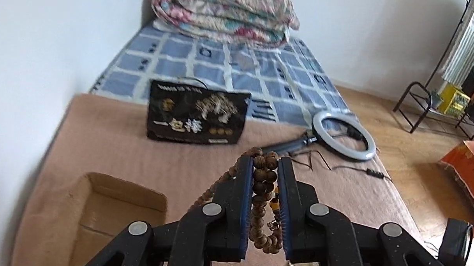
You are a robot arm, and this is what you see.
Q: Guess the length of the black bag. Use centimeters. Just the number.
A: 23.2
